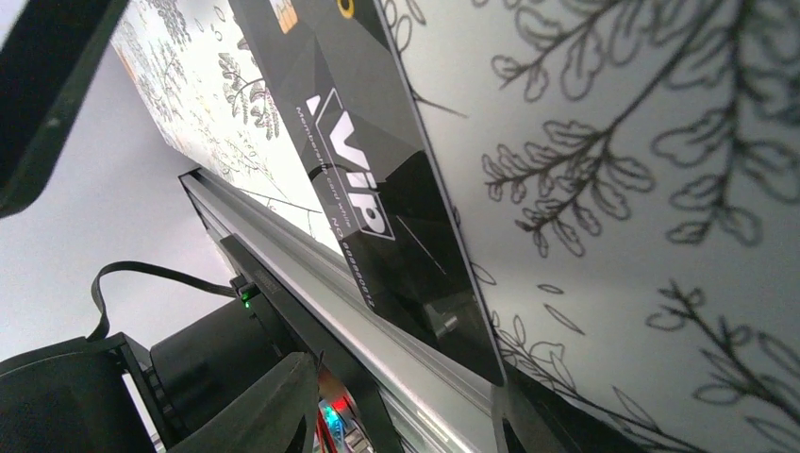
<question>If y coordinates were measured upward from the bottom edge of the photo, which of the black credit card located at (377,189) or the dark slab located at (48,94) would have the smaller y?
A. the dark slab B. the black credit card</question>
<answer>B</answer>
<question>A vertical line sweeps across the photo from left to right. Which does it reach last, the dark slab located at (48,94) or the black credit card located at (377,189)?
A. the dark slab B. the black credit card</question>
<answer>B</answer>
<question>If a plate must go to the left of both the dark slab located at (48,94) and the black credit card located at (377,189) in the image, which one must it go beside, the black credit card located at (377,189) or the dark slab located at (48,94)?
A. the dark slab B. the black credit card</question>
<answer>A</answer>
